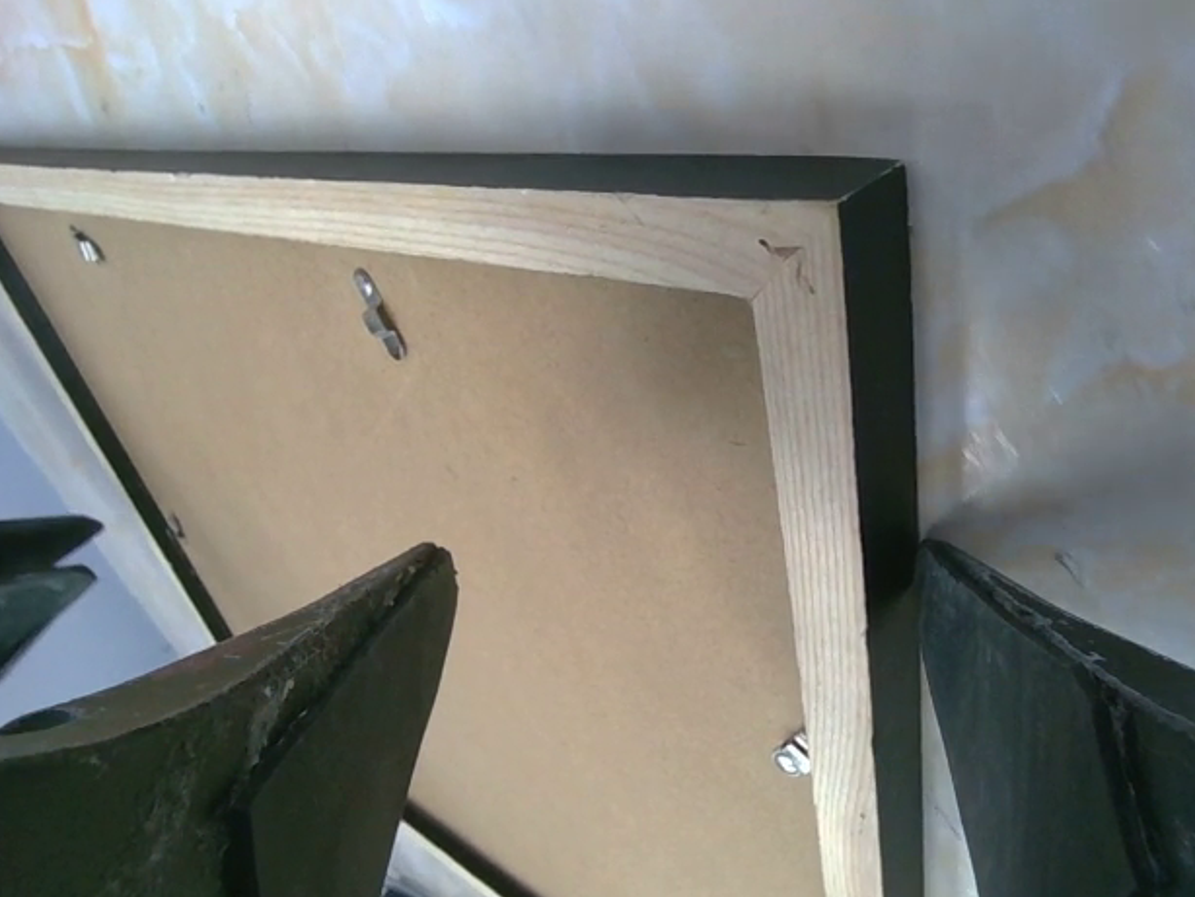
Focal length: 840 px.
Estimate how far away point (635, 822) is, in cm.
27.1
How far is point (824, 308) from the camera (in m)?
0.117
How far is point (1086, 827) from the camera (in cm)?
8.4
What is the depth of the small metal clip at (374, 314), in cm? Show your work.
Actual size ~ 2.3 cm
Edge pixels: (354, 274), (396, 358)
Size in pixels = sqrt((396 - 354)**2 + (358 - 274)**2) = 94 px
Depth = focal length * actual size / size in pixels = 840 * 2.3 / 94 = 20.6 cm
